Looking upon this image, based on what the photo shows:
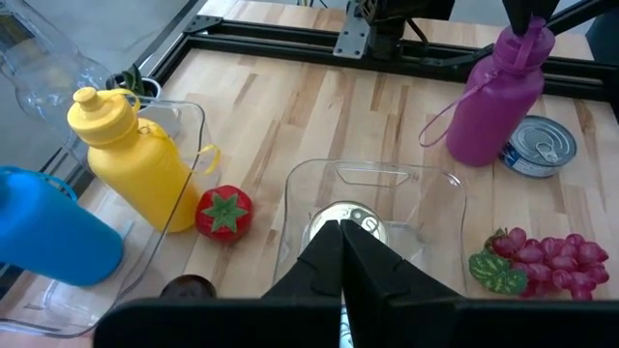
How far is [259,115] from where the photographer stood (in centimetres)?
49.9

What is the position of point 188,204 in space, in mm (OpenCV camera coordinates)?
(-141, 31, 355)

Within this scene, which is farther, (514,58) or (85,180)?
(85,180)

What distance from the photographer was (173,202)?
0.335 metres

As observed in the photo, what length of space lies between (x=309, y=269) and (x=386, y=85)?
505mm

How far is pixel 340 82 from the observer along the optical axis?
53.5 cm

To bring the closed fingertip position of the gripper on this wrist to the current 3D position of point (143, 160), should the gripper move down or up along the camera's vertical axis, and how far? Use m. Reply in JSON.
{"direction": "up", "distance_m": 0.034}

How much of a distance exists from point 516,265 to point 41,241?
17.63 inches

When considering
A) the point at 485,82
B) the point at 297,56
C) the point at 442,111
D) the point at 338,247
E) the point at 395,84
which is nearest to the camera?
the point at 338,247

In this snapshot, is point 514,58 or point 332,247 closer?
point 332,247

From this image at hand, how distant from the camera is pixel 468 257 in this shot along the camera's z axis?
35.9cm

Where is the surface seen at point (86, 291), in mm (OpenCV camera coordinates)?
(-259, 131, 355)

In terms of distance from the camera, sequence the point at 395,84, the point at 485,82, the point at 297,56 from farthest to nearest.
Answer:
the point at 297,56, the point at 395,84, the point at 485,82

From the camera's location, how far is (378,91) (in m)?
0.519

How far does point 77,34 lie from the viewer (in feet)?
7.460

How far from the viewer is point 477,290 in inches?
13.38

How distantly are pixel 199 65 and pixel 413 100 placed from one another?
38.7cm

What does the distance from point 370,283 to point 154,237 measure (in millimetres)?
388

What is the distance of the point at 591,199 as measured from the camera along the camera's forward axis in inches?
15.49

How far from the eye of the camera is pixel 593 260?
0.308m

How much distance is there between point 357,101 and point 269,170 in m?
0.187

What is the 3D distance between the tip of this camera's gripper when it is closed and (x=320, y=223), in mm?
231

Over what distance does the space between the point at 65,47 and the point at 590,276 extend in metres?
0.538

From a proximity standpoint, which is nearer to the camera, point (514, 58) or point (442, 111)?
point (514, 58)

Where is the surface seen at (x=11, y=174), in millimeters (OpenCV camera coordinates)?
(-261, -2, 269)

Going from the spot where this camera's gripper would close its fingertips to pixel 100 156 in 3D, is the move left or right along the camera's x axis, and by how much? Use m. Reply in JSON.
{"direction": "left", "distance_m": 0.197}

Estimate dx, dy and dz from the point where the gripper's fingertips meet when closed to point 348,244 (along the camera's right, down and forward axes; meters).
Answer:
(0.000, -0.001, -0.024)
